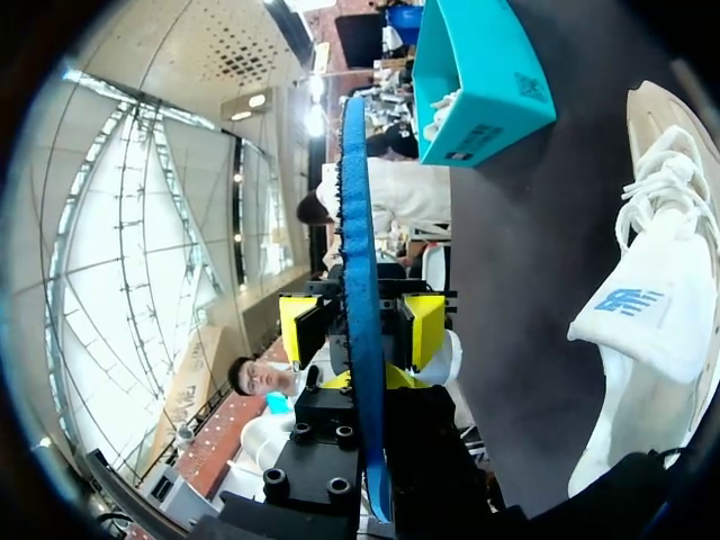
Give me the range from the camera to pixel <201, 291>.
1) 325.0 in
2) 163.7 in
Answer:
2
Give me the depth of pixel <260, 91>.
1) 165.1 in
2) 341.0 in
Answer:
1
For this image, determine the depth of pixel <330, 187>.
1) 45.1 in
2) 65.1 in
3) 93.9 in
Answer:
1
Find the depth of pixel <473, 398>.
1) 5.8 in
2) 11.2 in
3) 21.4 in
Answer:
3
